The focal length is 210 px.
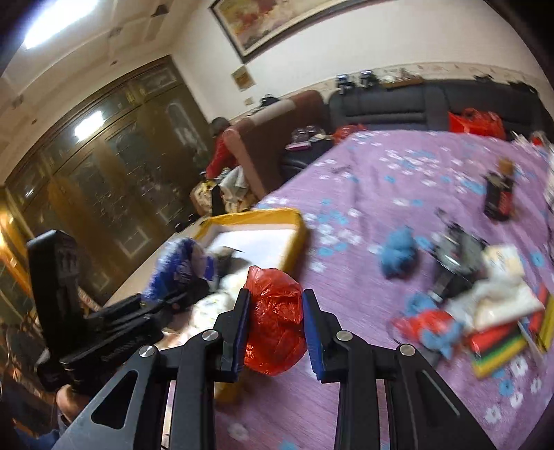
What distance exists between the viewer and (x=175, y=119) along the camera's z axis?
2.628 meters

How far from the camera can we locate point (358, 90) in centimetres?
122.1

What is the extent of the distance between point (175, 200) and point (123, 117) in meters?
1.578

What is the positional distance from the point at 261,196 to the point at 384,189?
51.33 inches

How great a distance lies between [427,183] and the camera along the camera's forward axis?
323mm

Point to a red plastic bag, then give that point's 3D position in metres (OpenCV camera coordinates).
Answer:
[277, 322], at (0.002, 0.045, 0.109)

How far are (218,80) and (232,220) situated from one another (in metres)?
2.838

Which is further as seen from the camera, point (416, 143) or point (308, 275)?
point (416, 143)

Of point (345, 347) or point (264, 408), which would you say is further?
point (264, 408)

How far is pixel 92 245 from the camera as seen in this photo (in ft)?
7.185

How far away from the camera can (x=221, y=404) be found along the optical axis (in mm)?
189

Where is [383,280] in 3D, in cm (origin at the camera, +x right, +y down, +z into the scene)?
(13.9, 5.2, 23.8)

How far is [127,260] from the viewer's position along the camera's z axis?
2583 mm

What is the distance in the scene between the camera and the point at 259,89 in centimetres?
200.8

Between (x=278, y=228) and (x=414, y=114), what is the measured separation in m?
1.327

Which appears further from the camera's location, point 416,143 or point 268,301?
point 416,143

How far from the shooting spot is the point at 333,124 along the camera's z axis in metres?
1.474

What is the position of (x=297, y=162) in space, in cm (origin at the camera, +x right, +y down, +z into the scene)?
(16.9, -52.5, 138.4)
